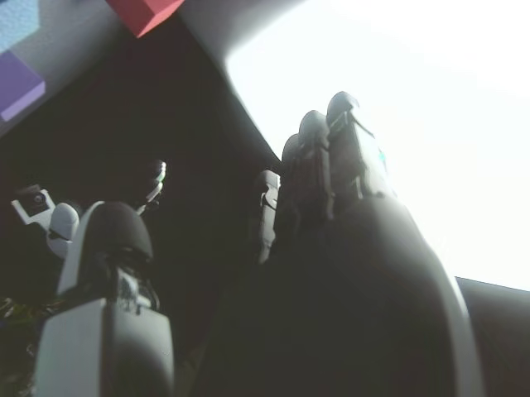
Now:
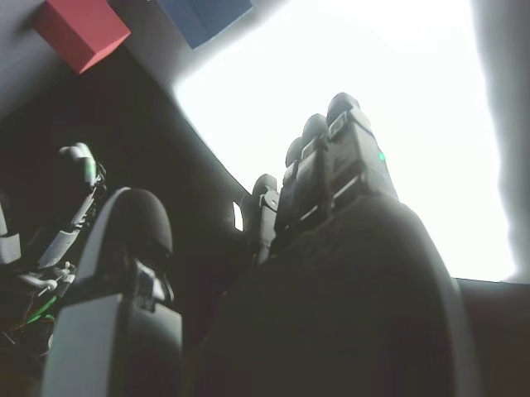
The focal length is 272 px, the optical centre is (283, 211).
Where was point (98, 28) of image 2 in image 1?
out of view
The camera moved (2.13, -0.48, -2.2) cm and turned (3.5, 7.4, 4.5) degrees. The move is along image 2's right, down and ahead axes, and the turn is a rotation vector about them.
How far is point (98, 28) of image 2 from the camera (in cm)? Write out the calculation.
Same point in image 1: out of view, so can't triangulate
Depth by eye ≈ 32.4 cm
